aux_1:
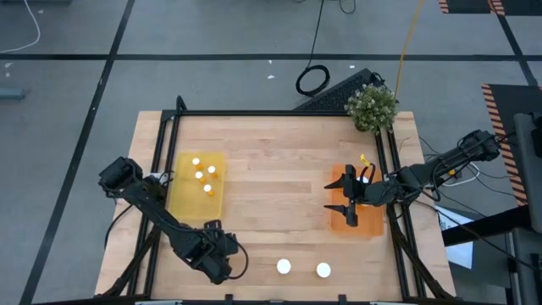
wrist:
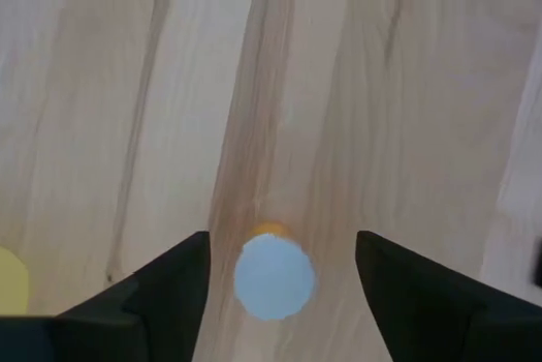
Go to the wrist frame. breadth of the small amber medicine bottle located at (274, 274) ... 1.0 inches
